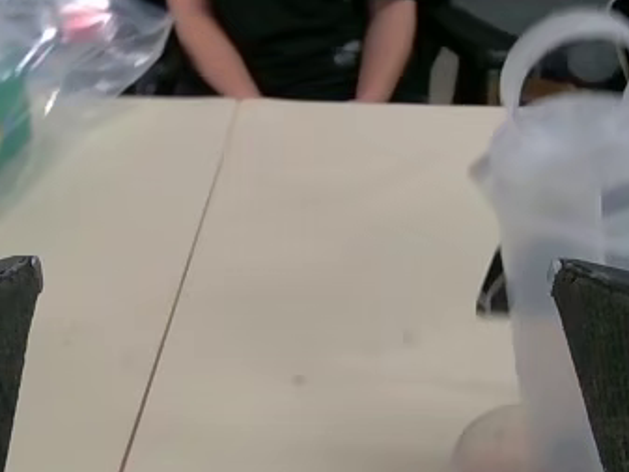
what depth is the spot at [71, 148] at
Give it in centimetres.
59.3 centimetres
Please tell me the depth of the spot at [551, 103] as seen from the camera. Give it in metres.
0.177 metres
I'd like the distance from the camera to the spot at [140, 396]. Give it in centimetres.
37.8 centimetres
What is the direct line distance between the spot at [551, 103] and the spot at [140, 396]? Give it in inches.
10.8 inches
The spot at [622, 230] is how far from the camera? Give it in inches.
6.8 inches
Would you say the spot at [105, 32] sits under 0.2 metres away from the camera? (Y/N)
N
